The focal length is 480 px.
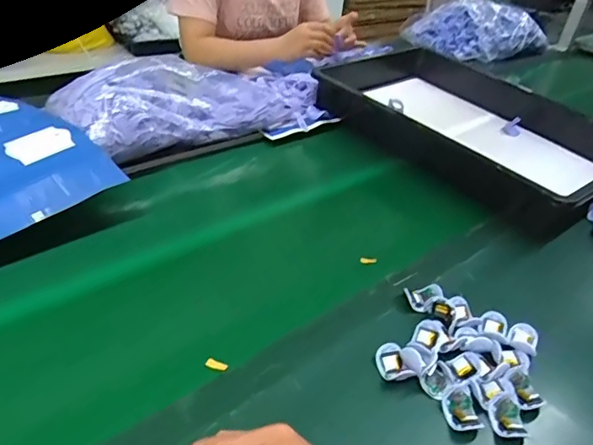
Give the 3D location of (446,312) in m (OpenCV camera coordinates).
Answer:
(0.171, 0.102, 0.545)

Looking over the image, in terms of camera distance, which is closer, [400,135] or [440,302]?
[440,302]

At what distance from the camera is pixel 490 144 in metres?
1.117

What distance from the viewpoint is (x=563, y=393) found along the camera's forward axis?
101.2cm

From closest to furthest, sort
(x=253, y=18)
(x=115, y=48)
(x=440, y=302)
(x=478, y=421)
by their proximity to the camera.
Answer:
(x=478, y=421) < (x=440, y=302) < (x=253, y=18) < (x=115, y=48)

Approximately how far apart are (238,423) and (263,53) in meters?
0.929

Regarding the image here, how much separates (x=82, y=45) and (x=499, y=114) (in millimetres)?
2133

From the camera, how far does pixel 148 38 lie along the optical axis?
8.405ft

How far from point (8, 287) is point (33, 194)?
0.124 meters

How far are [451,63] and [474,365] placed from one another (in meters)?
0.775

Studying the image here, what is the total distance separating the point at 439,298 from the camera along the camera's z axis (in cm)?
54.9

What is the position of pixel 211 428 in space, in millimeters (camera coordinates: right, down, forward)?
(-77, 186, 431)

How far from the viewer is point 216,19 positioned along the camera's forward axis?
117.1 cm

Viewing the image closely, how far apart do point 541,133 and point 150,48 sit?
2.217 meters

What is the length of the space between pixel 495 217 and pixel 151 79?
2.107 ft

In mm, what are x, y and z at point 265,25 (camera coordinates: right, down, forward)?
(-79, -508, 1235)

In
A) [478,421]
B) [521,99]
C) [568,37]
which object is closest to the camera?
[478,421]

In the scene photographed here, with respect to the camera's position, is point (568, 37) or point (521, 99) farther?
point (568, 37)

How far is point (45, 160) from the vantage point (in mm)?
650

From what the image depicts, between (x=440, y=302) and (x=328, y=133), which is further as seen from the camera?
(x=328, y=133)

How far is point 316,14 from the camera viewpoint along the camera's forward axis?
129.1cm

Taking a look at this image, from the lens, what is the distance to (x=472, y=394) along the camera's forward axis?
18.46 inches

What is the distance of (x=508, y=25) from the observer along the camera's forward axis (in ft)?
4.564
